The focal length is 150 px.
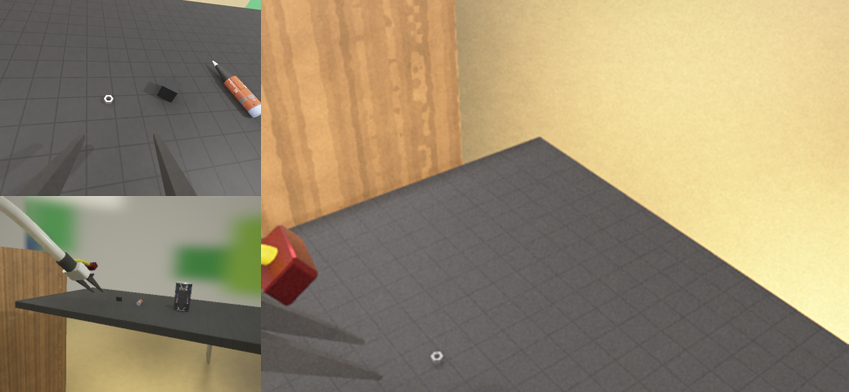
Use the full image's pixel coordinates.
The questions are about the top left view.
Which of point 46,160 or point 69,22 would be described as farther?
point 69,22

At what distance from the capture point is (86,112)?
0.537ft

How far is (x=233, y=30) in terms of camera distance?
0.354 metres

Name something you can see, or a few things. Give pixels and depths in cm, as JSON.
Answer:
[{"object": "nut", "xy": [108, 97], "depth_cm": 17.7}, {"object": "marker", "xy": [240, 92], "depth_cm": 20.5}, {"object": "block", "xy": [169, 89], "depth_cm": 17.7}]

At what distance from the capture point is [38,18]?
0.824 ft

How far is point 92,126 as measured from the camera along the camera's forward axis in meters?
0.155

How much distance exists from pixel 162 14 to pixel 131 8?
73 millimetres

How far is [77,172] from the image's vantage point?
0.423 feet

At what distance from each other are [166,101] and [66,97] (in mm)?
123

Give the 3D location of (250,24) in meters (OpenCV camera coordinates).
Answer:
(0.321, -0.195, 0.393)

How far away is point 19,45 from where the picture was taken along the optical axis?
0.206 meters

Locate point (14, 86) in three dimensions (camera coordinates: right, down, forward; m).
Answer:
(-0.132, -0.014, 0.168)

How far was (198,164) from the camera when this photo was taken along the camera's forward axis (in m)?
0.150

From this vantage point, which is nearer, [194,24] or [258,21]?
[194,24]

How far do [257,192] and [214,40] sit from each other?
10.71 inches

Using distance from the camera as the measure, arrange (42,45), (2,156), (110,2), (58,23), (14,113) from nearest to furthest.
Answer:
(2,156)
(14,113)
(42,45)
(58,23)
(110,2)

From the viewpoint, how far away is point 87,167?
0.434 ft

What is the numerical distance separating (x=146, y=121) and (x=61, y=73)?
0.123m
